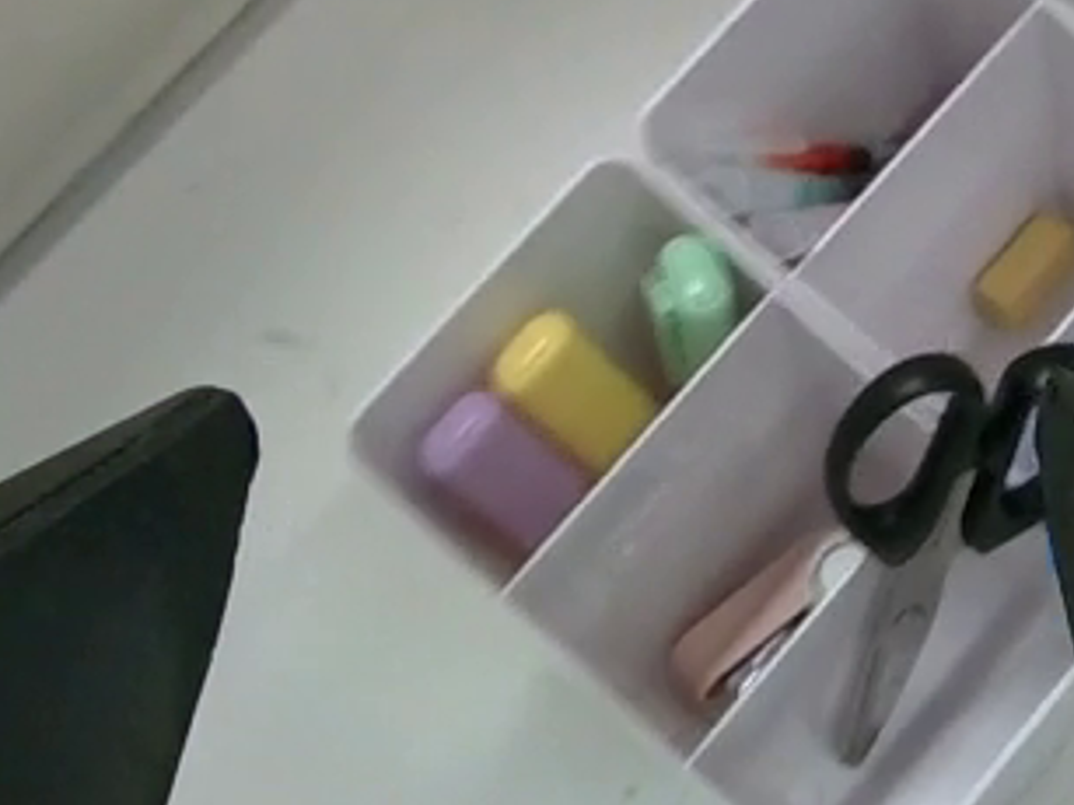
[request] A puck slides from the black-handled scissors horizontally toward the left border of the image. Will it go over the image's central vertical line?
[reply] yes
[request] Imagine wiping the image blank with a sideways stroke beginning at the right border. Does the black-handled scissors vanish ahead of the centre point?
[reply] yes
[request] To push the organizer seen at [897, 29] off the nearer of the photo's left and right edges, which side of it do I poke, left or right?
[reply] left
